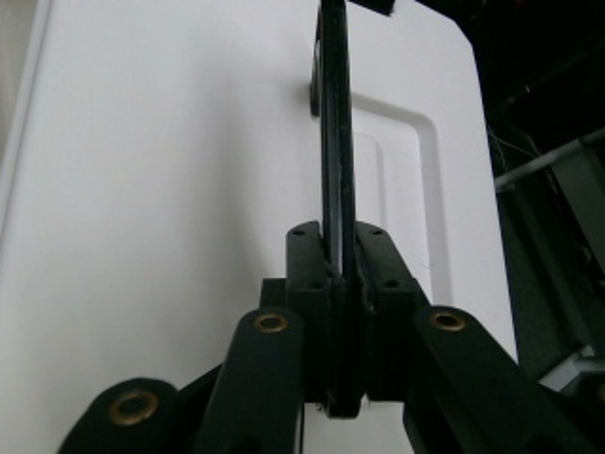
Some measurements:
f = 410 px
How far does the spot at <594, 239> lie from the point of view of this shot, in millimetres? 1486 mm
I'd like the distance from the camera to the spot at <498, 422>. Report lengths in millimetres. 50 mm
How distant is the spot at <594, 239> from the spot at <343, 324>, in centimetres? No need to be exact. 175 cm
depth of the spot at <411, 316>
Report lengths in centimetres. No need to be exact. 8 cm
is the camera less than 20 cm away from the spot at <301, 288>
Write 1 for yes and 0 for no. 1
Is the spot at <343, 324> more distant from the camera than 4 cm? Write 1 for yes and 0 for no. 1
